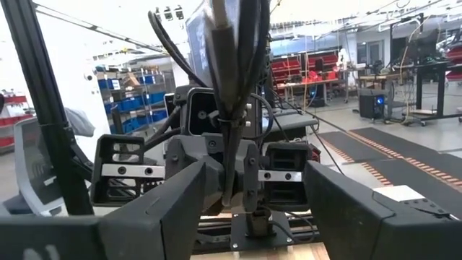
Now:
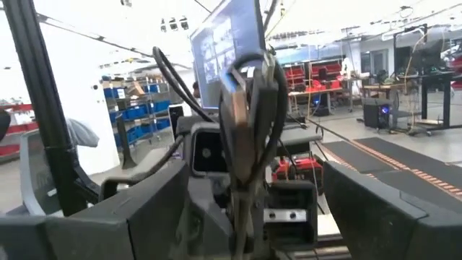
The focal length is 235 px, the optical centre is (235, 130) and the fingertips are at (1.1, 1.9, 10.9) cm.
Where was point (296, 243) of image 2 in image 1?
[291, 204]
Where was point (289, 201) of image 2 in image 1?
[285, 163]
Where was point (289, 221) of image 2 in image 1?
[284, 180]
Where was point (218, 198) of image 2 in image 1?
[212, 154]
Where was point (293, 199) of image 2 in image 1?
[288, 162]
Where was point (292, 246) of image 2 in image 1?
[288, 206]
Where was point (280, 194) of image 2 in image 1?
[276, 157]
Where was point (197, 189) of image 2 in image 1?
[191, 145]
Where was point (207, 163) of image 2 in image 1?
[203, 125]
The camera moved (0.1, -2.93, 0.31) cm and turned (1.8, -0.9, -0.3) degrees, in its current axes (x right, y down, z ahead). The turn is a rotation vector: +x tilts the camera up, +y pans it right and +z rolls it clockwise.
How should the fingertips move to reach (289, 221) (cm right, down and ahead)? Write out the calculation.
Match in image 1: (284, 180)
Lens distortion: small
Without the rotation = (284, 180) rotated by (-1.8, 0.9, 0.3) degrees = (288, 188)
Disparity in y = 188 - 221 = -33 px
Pixels from centre = 188 - 130 = 58 px
Depth = (focal length * move down - pixels from centre * move ahead) / disparity = (235 * (-2.93) - 58 * 0.31) / (-33) = (-688.55 - 17.98) / (-33) = -706.53 / (-33) = 21.4 cm
Right of the camera = (x - centre x) * depth / focal length = (289 - 235) * 21.4 / 235 = 4.9 cm
Down from the camera = (y - centre y) * depth / focal length = (221 - 130) * 21.4 / 235 = 8.3 cm
From the fingertips = (right, down, depth) - fingertips = (4.9, 8.3, 21.4) - (1.1, 1.9, 10.9) = (3.8, 6.4, 10.5) cm
If I closed now, would that point be between the fingertips? no
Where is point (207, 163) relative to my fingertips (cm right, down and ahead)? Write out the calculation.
Match in image 1: (203, 125)
Lens distortion: small
Without the rotation = (203, 125) rotated by (-1.8, 0.9, 0.3) degrees = (207, 132)
Disparity in y = 132 - 163 = -31 px
Pixels from centre = 132 - 130 = 2 px
Depth = (focal length * move down - pixels from centre * move ahead) / disparity = (235 * (-2.93) - 2 * 0.31) / (-31) = (-688.55 - 0.62) / (-31) = -689.17 / (-31) = 22.2 cm
Right of the camera = (x - centre x) * depth / focal length = (207 - 235) * 22.2 / 235 = -2.6 cm
Down from the camera = (y - centre y) * depth / focal length = (163 - 130) * 22.2 / 235 = 3.1 cm
From the fingertips = (right, down, depth) - fingertips = (-2.6, 3.1, 22.2) - (1.1, 1.9, 10.9) = (-3.7, 1.2, 11.3) cm
If I closed now, would that point be between the fingertips? no
